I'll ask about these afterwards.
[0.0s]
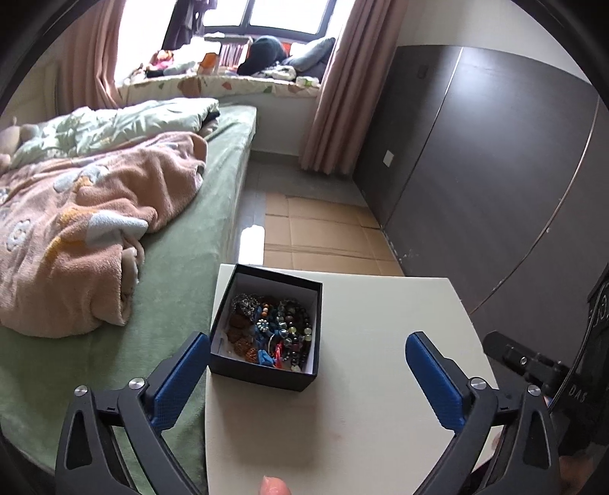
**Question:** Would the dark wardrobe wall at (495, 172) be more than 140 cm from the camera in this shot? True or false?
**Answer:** False

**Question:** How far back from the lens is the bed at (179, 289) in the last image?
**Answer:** About 28.1 cm

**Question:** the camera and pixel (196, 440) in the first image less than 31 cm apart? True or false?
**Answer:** True

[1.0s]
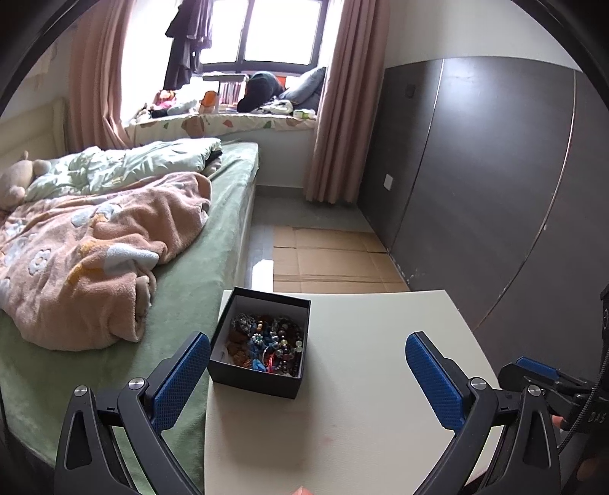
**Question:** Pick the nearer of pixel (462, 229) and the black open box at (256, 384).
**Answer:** The black open box at (256, 384)

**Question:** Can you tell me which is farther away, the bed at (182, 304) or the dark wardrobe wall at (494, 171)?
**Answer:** The dark wardrobe wall

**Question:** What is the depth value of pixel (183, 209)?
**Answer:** About 45.1 cm

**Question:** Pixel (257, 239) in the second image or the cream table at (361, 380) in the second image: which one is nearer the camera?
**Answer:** The cream table at (361, 380) in the second image

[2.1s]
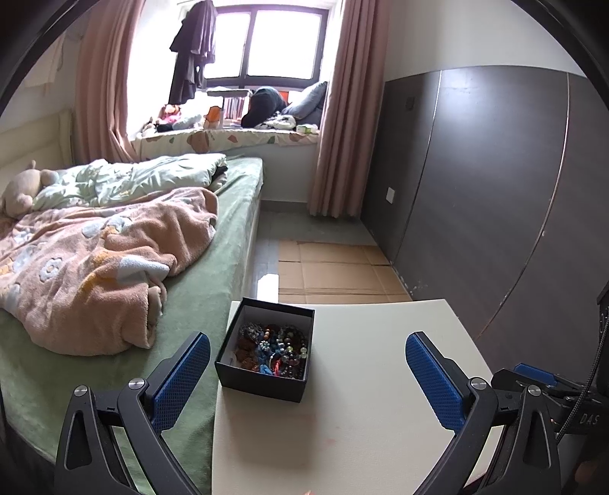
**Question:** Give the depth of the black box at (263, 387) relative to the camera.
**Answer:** About 24.0 cm

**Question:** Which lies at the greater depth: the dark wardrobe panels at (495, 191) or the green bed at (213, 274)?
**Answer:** The dark wardrobe panels

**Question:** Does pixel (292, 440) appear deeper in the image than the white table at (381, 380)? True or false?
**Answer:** False

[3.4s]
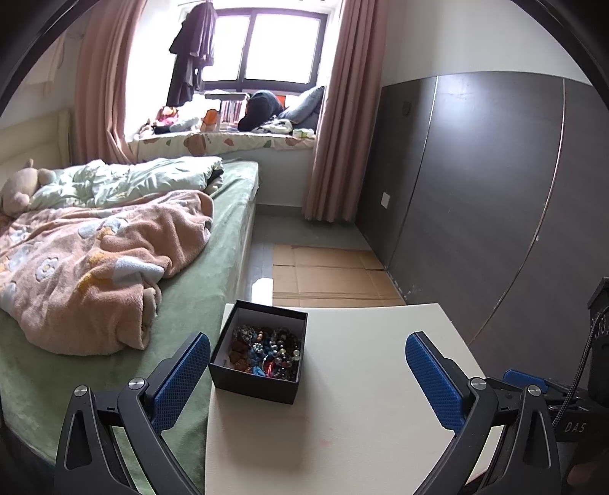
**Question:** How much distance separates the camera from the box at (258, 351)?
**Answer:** About 27.8 cm

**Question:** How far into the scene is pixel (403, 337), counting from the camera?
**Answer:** About 37.4 cm

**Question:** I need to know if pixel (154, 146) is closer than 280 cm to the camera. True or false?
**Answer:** True

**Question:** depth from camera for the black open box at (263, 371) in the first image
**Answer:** About 19.4 cm

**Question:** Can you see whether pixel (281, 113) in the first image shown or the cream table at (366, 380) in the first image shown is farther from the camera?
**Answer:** Pixel (281, 113) in the first image shown

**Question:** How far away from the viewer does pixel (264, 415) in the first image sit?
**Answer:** About 20.4 cm

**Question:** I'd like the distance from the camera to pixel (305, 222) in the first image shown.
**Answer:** About 122.7 cm

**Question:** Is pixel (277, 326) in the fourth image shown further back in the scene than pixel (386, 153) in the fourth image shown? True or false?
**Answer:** False

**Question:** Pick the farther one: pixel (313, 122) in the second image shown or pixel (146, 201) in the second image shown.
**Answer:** Pixel (313, 122) in the second image shown

